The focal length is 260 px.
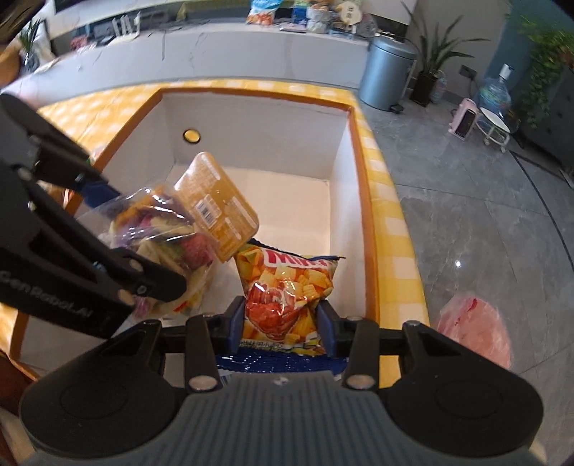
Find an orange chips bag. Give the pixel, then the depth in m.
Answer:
(287, 287), 0.139 m

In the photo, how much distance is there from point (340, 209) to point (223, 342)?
19.5cm

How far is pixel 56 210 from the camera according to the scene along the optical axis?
0.254 feet

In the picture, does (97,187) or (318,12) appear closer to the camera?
(97,187)

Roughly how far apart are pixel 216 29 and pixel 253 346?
163.8 centimetres

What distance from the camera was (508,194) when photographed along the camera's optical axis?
3.532ft

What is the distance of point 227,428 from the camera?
0.137 ft

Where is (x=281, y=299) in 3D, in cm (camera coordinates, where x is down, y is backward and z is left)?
(2.9, -13.4, 0.1)

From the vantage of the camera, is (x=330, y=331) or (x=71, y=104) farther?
(x=71, y=104)

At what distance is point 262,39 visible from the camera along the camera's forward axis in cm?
117.5

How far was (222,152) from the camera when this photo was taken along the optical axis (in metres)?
0.317

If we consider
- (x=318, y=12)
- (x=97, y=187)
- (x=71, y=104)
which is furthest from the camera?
(x=318, y=12)

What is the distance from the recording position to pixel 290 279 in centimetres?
14.2

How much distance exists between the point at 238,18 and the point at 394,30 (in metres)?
1.000

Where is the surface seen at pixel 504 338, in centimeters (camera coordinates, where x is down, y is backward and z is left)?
(21.1, -40.6, -48.3)

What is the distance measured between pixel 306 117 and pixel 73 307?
0.885 feet

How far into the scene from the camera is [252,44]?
1197 millimetres

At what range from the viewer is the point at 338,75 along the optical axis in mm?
1348
